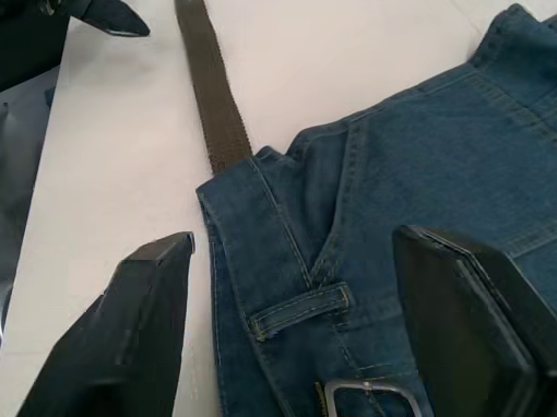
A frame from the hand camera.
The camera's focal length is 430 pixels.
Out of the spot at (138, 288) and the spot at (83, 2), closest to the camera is the spot at (138, 288).
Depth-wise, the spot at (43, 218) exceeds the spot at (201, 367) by nine centimetres.
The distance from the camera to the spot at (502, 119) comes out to thirty-two centimetres.
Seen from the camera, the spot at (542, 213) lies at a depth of twenty-six centimetres.
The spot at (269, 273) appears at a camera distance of twenty-five centimetres.
